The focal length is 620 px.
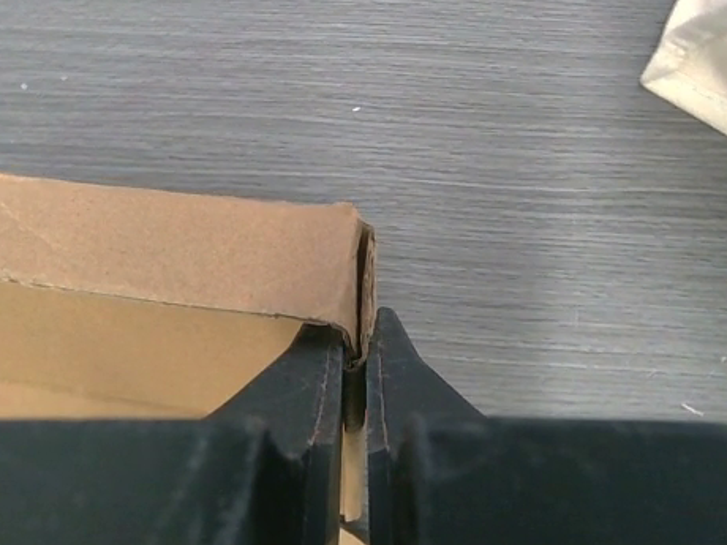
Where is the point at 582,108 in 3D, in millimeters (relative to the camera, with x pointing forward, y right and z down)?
(266, 96, -72)

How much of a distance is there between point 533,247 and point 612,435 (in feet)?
0.749

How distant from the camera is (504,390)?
9.65 inches

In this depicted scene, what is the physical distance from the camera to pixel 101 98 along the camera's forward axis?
278mm

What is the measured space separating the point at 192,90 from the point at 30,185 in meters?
0.159

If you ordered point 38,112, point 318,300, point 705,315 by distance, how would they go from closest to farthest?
point 318,300
point 705,315
point 38,112

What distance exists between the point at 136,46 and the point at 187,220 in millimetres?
197

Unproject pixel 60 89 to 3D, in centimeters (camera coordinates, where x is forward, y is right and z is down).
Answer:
(28.0, -13.9, -8.4)

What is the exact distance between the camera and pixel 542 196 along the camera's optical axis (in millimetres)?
259

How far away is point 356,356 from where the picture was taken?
121 mm

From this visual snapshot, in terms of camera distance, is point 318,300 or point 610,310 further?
point 610,310

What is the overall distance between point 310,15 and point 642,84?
153mm

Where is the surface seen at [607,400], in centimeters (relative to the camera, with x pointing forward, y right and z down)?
(24.2, 9.5, 5.0)

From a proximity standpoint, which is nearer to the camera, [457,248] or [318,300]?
[318,300]

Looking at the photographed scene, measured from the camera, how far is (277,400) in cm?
8.8

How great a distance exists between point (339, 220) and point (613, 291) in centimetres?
16.6

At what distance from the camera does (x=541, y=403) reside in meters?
0.243

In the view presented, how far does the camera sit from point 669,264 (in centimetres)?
25.1

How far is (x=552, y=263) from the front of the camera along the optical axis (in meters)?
0.254

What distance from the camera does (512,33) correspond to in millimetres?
274

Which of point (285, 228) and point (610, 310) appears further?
point (610, 310)

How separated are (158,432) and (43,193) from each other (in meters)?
0.112

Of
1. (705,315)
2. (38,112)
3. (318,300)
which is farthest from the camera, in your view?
(38,112)
